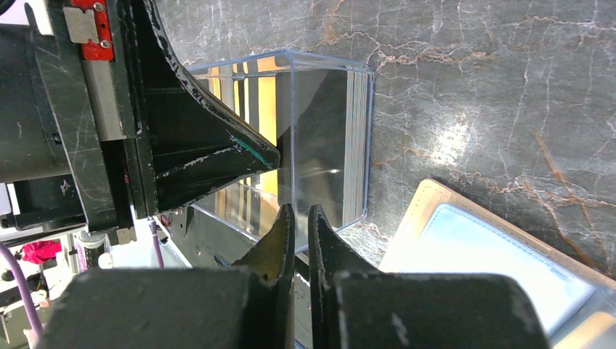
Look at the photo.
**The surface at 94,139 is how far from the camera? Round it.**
~0.11 m

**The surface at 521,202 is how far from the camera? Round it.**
~0.13 m

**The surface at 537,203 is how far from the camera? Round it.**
~0.13 m

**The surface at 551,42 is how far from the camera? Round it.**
~0.12 m

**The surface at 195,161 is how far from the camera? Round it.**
~0.15 m

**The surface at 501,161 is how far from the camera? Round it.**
~0.14 m

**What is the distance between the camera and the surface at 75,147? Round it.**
~0.10 m

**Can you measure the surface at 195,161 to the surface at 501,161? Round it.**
~0.14 m

